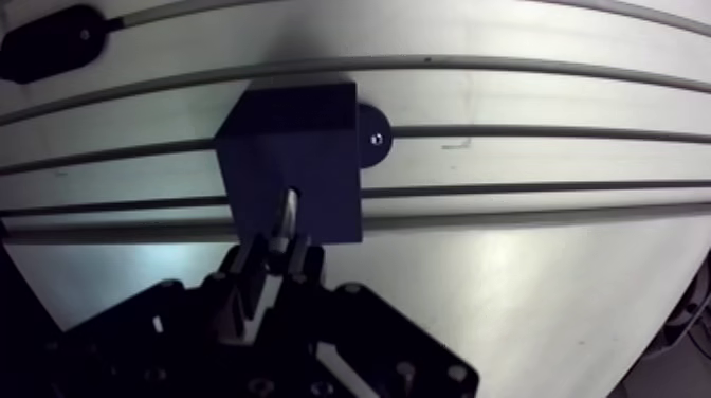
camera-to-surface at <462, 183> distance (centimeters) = 29.9
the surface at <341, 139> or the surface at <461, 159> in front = surface at <341, 139>
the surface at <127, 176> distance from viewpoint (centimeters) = 29.1
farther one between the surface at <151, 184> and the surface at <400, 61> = surface at <151, 184>
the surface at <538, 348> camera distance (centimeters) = 42.0
